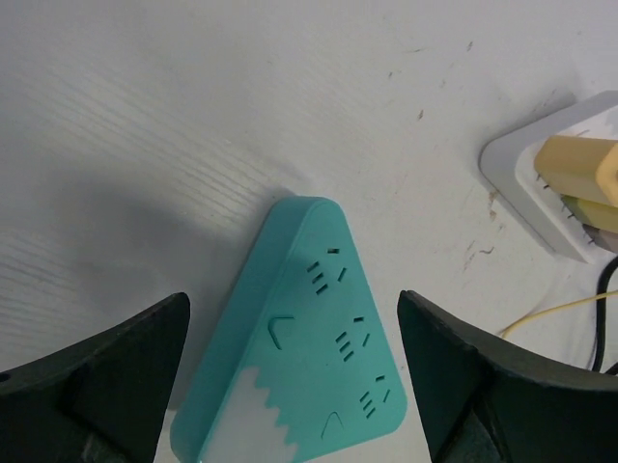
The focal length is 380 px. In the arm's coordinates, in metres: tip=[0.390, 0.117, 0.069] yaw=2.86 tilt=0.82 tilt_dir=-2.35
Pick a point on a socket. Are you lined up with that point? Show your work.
Socket: at (299, 341)
Where the gripper would land if it went straight down: (276, 285)
Offset right in the image ≈ 0.011 m
Offset up in the image ≈ -0.029 m
Image right, in the arm's axes = (cos(yaw), sin(yaw)) = (cos(2.86), sin(2.86)) = (-0.961, 0.278)
Image up, in the arm's axes = (-sin(yaw), cos(yaw)) = (-0.278, -0.961)
Move = offset right · image right + offset up · image up = 0.011 · (-0.961, 0.278) + (-0.029) · (-0.278, -0.961) = (-0.003, 0.031) m
Target = tip + move = (0.390, 0.117) + (-0.003, 0.031) = (0.387, 0.148) m
Length of the move = √((-0.003)² + 0.031²) = 0.031 m
Lined up (within 0.02 m)? 0.031 ≥ 0.02, so no
